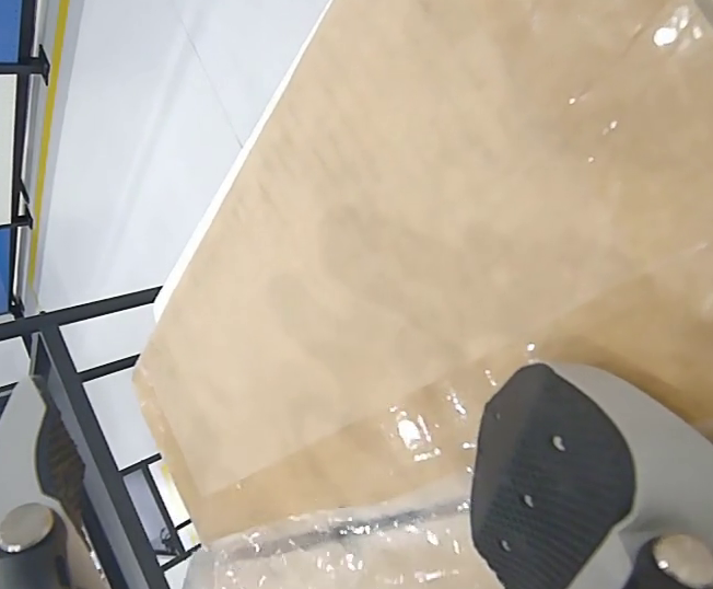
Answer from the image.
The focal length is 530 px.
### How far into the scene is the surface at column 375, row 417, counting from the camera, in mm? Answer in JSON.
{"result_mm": 146}

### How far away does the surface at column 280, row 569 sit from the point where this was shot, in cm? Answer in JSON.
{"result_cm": 21.1}

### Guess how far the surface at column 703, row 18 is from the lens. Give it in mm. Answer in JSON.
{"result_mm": 74}

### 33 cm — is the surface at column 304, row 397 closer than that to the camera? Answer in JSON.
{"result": true}

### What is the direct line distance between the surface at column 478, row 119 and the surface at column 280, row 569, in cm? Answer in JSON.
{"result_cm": 19.2}

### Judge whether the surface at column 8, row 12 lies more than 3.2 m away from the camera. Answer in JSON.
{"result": false}

